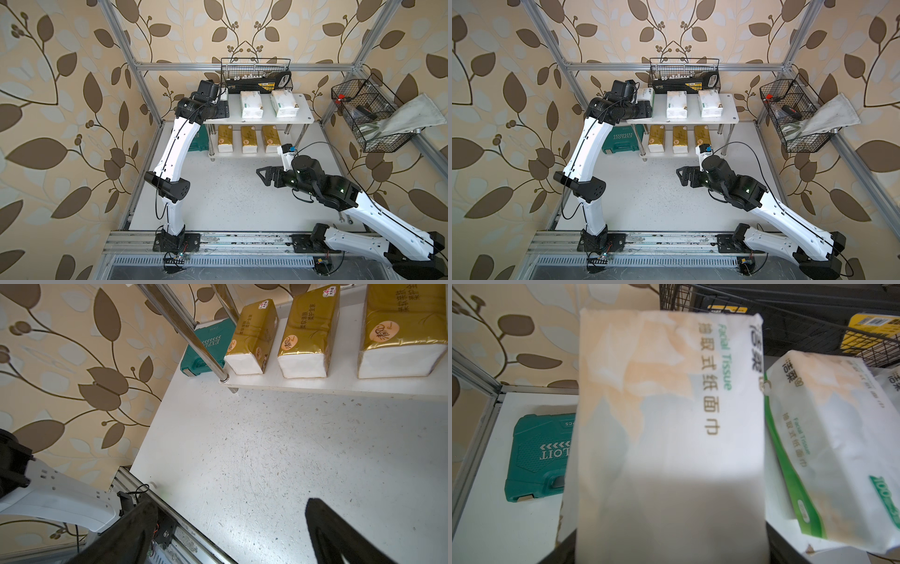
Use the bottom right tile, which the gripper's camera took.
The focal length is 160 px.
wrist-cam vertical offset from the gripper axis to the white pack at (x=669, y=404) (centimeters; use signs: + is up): 6.7
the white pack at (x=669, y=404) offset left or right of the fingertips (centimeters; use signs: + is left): 0.2
